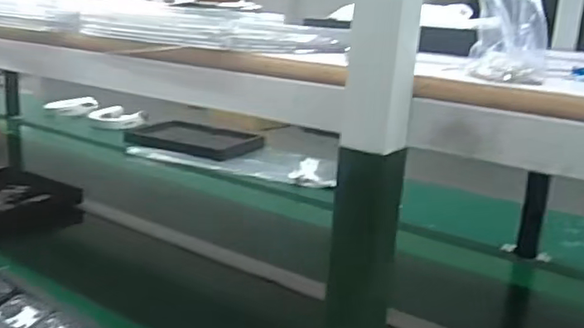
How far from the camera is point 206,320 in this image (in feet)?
4.645

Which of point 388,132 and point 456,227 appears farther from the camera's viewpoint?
point 456,227

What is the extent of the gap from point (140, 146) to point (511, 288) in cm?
126.0

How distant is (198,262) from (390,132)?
3.488 feet

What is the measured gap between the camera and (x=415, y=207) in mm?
1508

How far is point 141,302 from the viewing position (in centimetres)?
145.4

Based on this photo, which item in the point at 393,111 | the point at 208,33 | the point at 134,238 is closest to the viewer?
the point at 393,111

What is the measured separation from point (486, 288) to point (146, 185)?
110.8cm

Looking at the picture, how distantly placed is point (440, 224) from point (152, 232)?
2.393 feet

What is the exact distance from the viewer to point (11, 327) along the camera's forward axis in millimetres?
665

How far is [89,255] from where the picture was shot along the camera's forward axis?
4.766 feet

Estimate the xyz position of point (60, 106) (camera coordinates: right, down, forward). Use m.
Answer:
(-0.991, -0.247, 2.414)

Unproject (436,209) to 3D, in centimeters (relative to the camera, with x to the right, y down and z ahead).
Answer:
(37.5, 11.7, 148.1)

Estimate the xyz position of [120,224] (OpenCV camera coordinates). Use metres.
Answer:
(-0.431, 0.150, 1.429)

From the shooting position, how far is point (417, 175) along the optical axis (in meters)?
1.495

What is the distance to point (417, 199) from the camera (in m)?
1.505

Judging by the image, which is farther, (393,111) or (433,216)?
(433,216)

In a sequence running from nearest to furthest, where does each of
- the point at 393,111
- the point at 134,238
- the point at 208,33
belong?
the point at 393,111 → the point at 208,33 → the point at 134,238

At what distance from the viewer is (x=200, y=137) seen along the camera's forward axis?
2184 millimetres

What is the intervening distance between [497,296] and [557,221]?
27.2 centimetres

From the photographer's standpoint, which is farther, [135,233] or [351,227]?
[135,233]

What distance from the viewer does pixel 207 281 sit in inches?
55.57

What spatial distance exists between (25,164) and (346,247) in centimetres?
223.3
